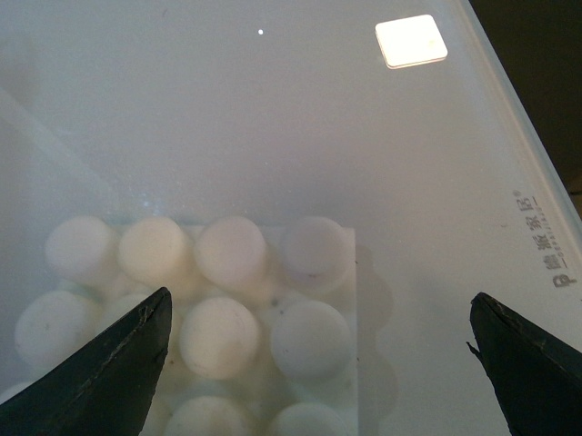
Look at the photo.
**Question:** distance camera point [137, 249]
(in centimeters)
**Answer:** 15 cm

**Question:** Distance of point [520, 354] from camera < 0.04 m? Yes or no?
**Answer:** no

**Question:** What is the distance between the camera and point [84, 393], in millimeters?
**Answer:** 64 mm

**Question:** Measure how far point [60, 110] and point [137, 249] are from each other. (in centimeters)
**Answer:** 14 cm

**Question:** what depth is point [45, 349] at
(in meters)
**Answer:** 0.13 m

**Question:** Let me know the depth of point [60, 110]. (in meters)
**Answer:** 0.23 m

